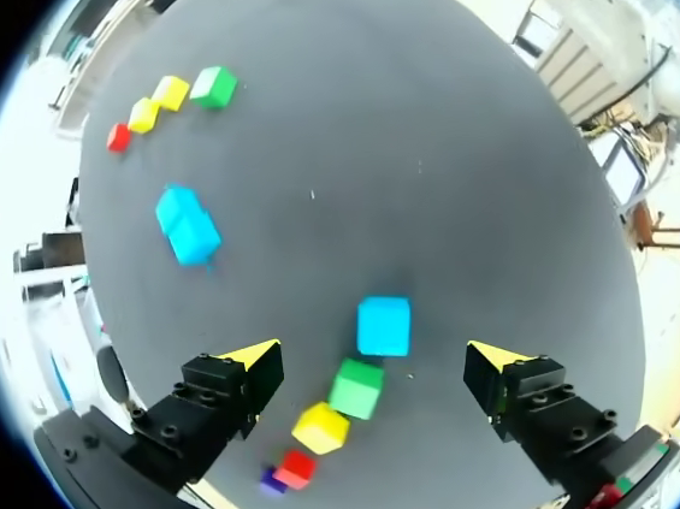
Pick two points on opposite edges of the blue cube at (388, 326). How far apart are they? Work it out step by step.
Real span ≈ 3.2 cm
Edges: (356, 326), (411, 326)
Span in pixels = 411 − 356 = 55 px
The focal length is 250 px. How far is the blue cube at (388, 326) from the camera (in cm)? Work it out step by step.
Distance = focal length × real span ÷ span in pixels = 250 × 3.2 ÷ 55 = 14.5 cm
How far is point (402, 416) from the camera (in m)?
0.176
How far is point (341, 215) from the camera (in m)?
0.173
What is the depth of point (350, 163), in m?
0.170
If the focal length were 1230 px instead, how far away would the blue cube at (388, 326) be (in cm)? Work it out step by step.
Distance = focal length × real span ÷ span in pixels = 1230 × 3.2 ÷ 55 = 71.6 cm
